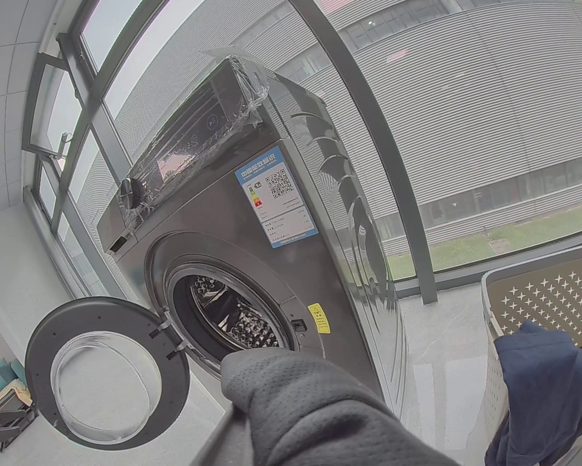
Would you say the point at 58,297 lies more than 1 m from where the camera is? Yes.
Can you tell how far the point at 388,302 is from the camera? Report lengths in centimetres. Estimated at 48.1 cm.
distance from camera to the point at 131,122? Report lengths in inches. That's 50.4 in.
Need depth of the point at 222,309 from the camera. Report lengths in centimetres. Roughly 70.8 cm from the viewpoint.
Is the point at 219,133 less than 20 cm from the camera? No.
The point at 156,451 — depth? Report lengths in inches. It's about 22.0 in away.
